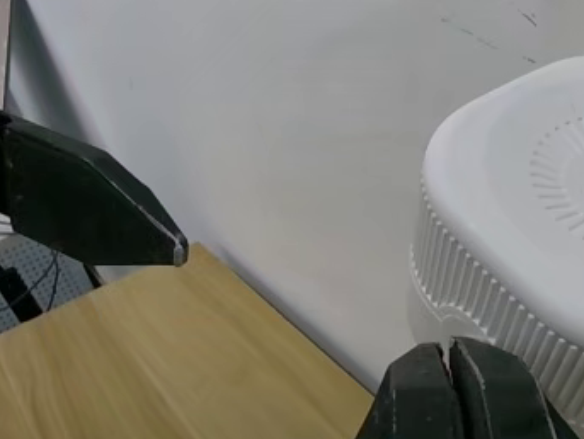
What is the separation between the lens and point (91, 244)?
0.593 ft

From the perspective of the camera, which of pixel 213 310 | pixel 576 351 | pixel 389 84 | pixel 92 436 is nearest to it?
pixel 576 351

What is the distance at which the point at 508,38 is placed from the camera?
0.706 ft

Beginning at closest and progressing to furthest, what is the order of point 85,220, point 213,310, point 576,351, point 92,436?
point 576,351
point 85,220
point 92,436
point 213,310

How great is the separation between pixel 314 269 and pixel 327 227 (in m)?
0.057

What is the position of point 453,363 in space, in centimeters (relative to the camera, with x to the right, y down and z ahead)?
(2.2, 2.0, 8.8)

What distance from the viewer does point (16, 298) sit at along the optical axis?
33.80 inches

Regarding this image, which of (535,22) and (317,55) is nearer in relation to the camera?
(535,22)

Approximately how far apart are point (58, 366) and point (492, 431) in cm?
50.3

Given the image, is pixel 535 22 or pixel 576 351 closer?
pixel 576 351

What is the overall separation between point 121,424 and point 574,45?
0.383 meters

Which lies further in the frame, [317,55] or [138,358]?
[138,358]

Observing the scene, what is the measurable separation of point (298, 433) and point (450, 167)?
0.331m

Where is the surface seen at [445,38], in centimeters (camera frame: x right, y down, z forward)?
(5.6, -6.5, 24.2)

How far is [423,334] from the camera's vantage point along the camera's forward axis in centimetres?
11.5

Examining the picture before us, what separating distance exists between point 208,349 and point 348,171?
0.213 m

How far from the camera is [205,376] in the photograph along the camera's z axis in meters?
0.470

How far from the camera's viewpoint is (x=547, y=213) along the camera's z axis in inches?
3.79

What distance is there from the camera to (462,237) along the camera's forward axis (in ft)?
0.317

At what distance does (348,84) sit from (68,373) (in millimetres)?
325

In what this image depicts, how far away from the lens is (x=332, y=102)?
0.328m

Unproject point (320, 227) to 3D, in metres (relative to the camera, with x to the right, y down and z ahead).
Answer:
(0.018, 0.005, 0.409)

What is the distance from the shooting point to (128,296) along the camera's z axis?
1.914ft
